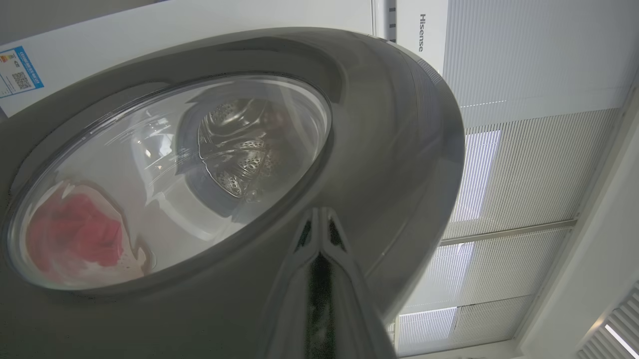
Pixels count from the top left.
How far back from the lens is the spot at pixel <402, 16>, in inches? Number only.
14.3

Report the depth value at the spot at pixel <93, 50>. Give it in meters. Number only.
0.359

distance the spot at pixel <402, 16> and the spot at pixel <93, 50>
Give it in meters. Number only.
0.483

